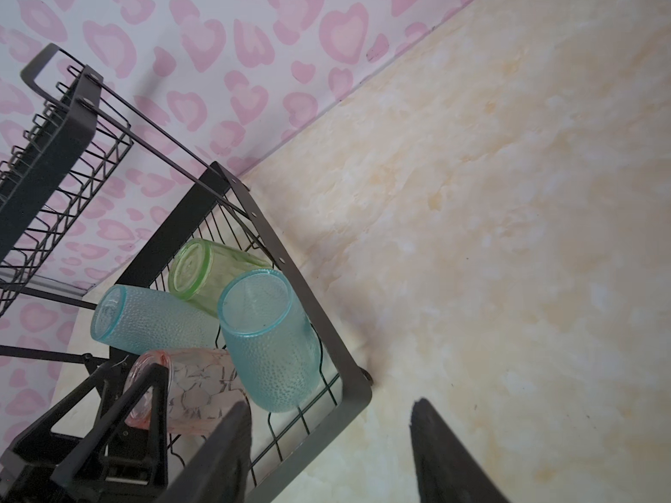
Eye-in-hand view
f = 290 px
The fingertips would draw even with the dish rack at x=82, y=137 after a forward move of 16 cm.
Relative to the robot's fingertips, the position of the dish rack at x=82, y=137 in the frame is higher.
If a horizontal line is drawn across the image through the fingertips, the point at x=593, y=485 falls below it.
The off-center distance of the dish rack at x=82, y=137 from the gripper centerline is 18 cm left.
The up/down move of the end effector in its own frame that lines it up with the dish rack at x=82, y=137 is 6 cm up.
